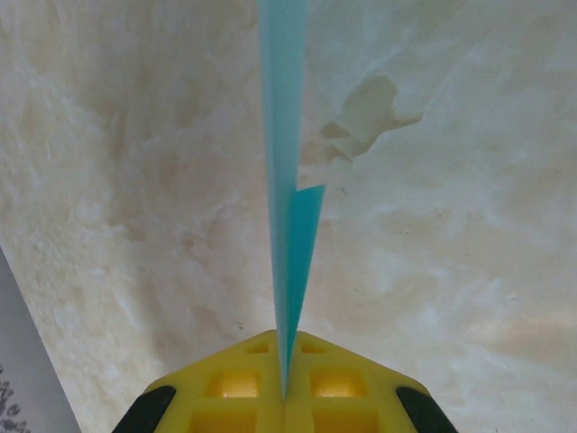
Give me the depth of the spot at (x=395, y=250).
The z-distance from the camera to the spot at (x=395, y=250) is 6.5 inches.
What's the distance from my viewpoint to the pale blotch at (x=365, y=112)?
From the viewpoint of this photo, the pale blotch at (x=365, y=112) is 6.2 inches away.
How far away from the viewer does the spot at (x=96, y=396) sit?
The camera depth at the spot at (x=96, y=396) is 16.2 inches.
The spot at (x=564, y=125) is how far from the camera?
The estimated depth of the spot at (x=564, y=125) from the camera is 4.8 inches.
Find the real distance, not the image one, between the spot at (x=233, y=16) and the pale blotch at (x=365, y=112).
Between the spot at (x=233, y=16) and the pale blotch at (x=365, y=112), the distance is 3.5 inches.
For the spot at (x=120, y=54) and the spot at (x=233, y=16), whose distance to the camera is larger?
Given the spot at (x=120, y=54) and the spot at (x=233, y=16), the farther one from the lens is the spot at (x=120, y=54).
what is distance between the spot at (x=395, y=250) and the spot at (x=120, y=54)
The direct distance between the spot at (x=395, y=250) and the spot at (x=120, y=54) works out to 8.7 inches.
Compute the norm of the vector from the spot at (x=555, y=188) to the spot at (x=96, y=396).
distance from the spot at (x=555, y=188) to the spot at (x=96, y=396) is roughly 18.8 inches
